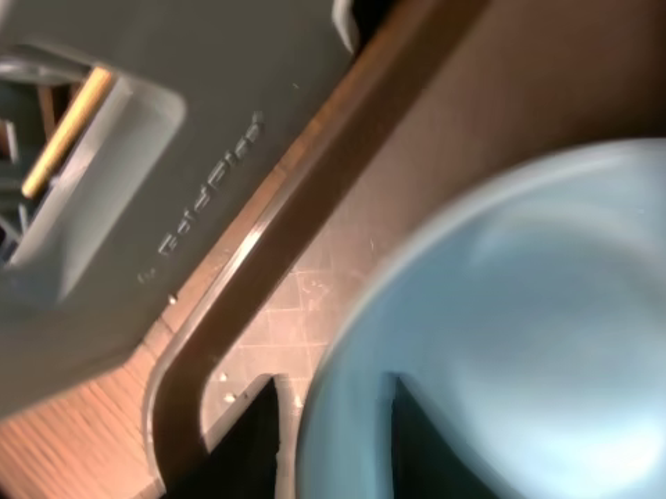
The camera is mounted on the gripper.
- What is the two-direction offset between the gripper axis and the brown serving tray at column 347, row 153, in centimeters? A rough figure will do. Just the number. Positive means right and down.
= (1, -4)
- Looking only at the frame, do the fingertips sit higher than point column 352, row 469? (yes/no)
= Yes
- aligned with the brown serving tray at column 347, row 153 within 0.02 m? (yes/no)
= No
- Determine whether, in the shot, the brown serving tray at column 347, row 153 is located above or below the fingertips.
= Above
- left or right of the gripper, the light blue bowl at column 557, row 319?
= right
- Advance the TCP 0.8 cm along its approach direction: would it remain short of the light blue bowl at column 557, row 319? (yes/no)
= Yes
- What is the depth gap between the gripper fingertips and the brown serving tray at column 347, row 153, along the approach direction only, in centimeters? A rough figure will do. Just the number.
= 7
